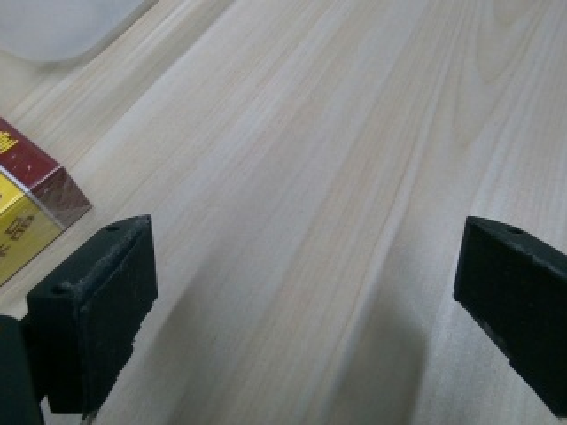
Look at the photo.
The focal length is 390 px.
spatial distance the surface at (62,236) to the surface at (4,181): 2.5 cm
straight-line distance the surface at (422,222) to the surface at (155,293): 8.8 cm
the surface at (422,222) camera depth: 13.1 cm
the surface at (2,238) distance to camera: 10.2 cm
the surface at (4,181) camera distance: 10.2 cm
depth of the surface at (155,293): 10.2 cm
